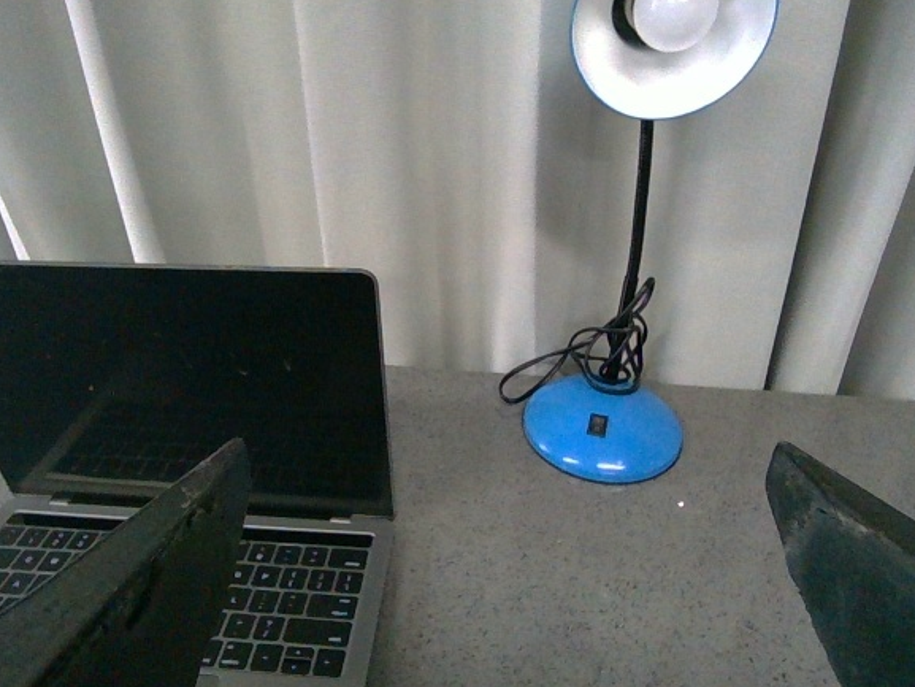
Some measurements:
What's the camera's distance to the desk lamp, in cm? Relative to the camera, the desk lamp sits at a depth of 36.1 centimetres.
Should the hand be moved left or right to match up with the desk lamp? To center on the desk lamp, the arm must translate right.
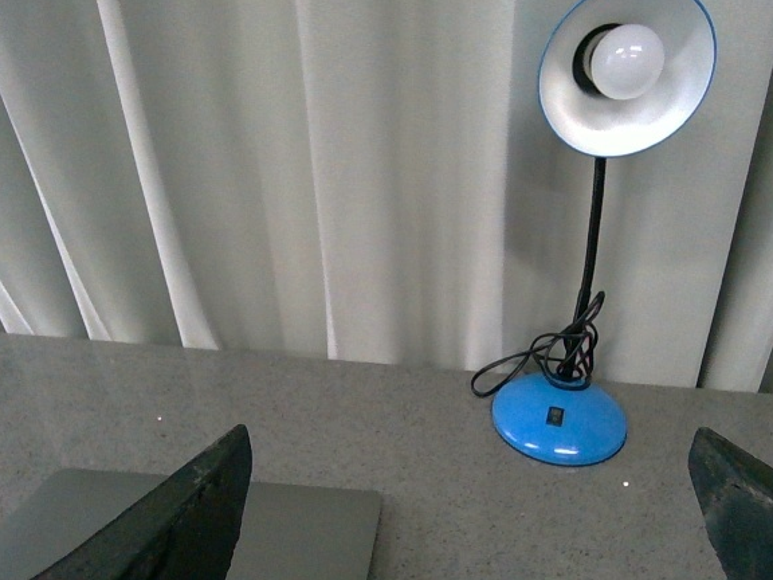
What's the camera's distance to the blue desk lamp at (560, 423), in cm? Relative to the camera, the blue desk lamp at (560, 423) sits at a depth of 51.5 centimetres.
Should the hand be moved left or right to match up with the blue desk lamp at (560, 423)? To center on the blue desk lamp at (560, 423), the arm must translate right.
